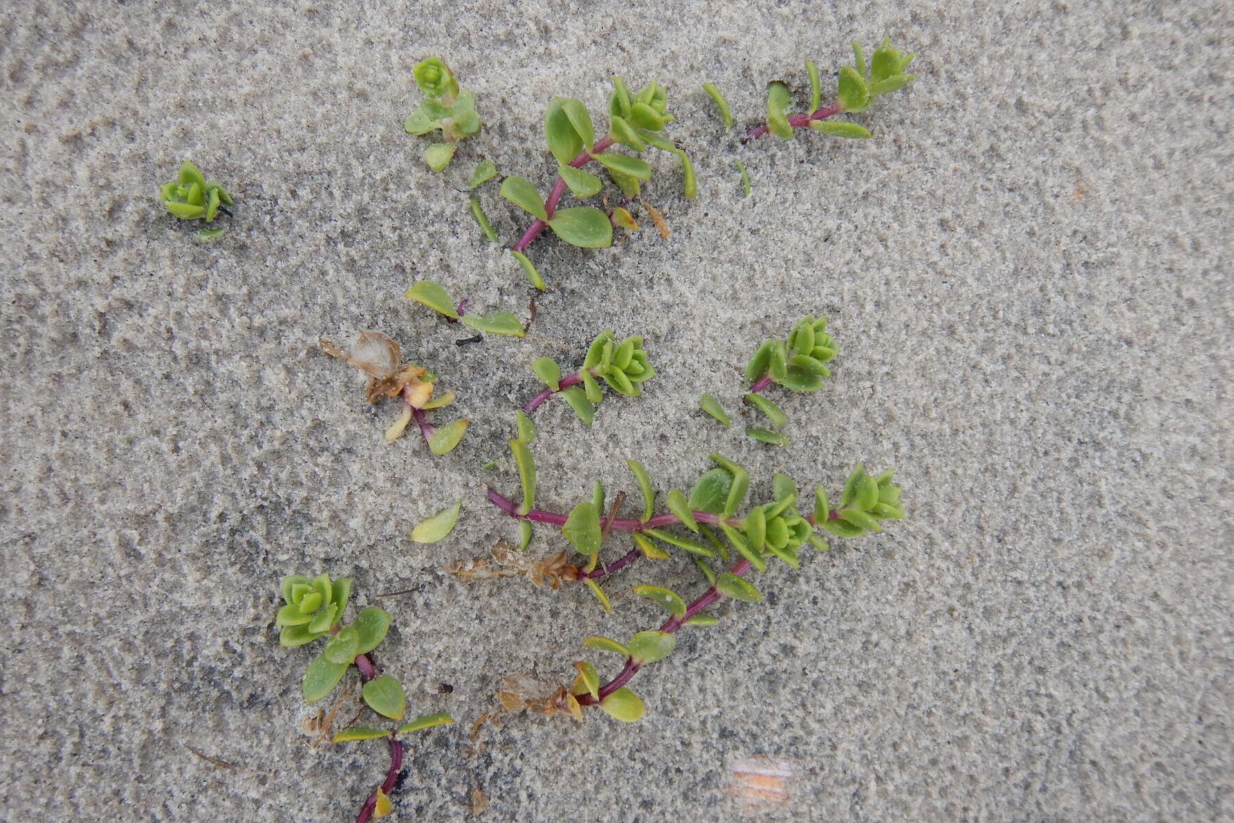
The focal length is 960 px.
Q: Is the red plant stem at <613, 524> at less than 2.7 inches from the camera? (yes/no)
A: No
Q: The green leaf cluster at <443, 111> is how far from the camera? In inches, please.
A: 6.9 inches
Q: Find the distance between the spot at <298, 349> and the camera. In inches, please.
A: 6.9 inches
Q: Less than 10 inches between the lens and the magenta stem at <667, 630>? (yes/no)
A: Yes
Q: From where this photo was taken, how far away is the small green sprout at <703, 543>? In inches, please.
A: 6.9 inches
Q: depth of the spot at <969, 461>
In inches, please.
A: 7.0 inches
Q: Tell me if the spot at <990, 697> is nearer to the camera than 3 inches. (yes/no)
A: No
Q: Compute the depth of the spot at <941, 220> in camera coordinates. In inches, please.
A: 7.2 inches
